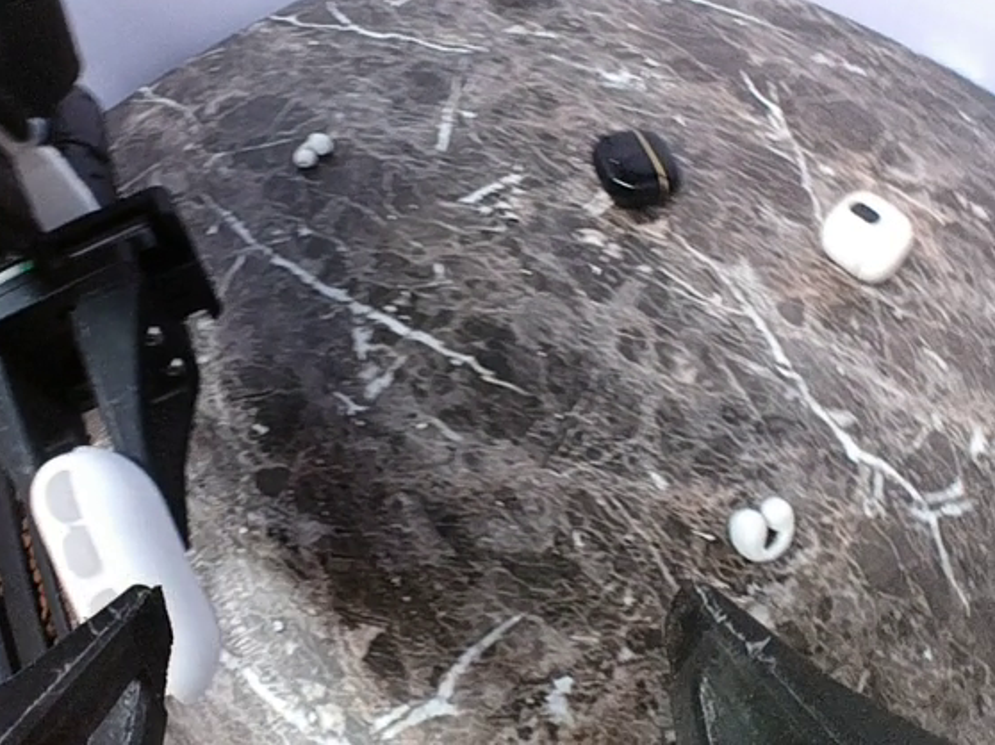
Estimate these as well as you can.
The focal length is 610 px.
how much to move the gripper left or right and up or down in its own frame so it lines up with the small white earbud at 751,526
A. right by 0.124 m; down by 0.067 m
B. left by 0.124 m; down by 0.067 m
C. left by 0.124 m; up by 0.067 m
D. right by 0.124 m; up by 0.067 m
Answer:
A.
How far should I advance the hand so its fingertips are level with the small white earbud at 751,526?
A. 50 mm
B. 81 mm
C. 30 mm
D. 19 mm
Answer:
B.
